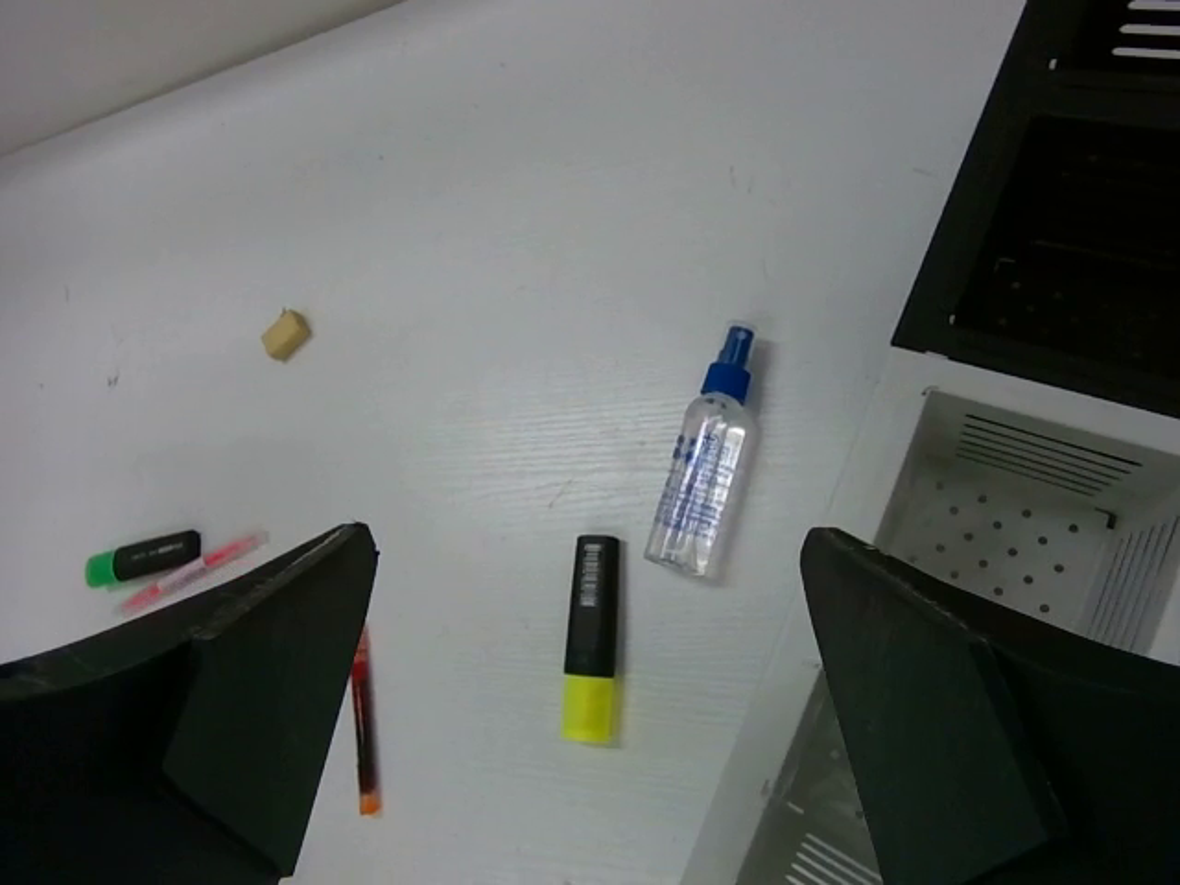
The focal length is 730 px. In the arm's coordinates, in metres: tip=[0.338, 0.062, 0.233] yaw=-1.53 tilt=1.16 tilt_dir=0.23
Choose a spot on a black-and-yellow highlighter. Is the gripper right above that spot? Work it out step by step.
Black-and-yellow highlighter: pixel (590, 635)
Going straight down, the gripper lands at: (778, 596)
Gap right in the image ≈ -0.094 m
Gap up in the image ≈ -0.018 m
Image right, in the arm's axes = (cos(yaw), sin(yaw)) = (cos(-1.53), sin(-1.53)) = (0.041, -0.999)
Image up, in the arm's axes = (-sin(yaw), cos(yaw)) = (0.999, 0.041)
Move = gap right × image right + gap up × image up = -0.094 × (0.041, -0.999) + (-0.018) × (0.999, 0.041) = (-0.022, 0.093) m
Target = tip + move = (0.338, 0.062) + (-0.022, 0.093) = (0.316, 0.155) m
Distance to move = √((-0.022)² + 0.093²) = 0.096 m
Lined up (within 0.02 m)? 0.096 ≥ 0.02, so no
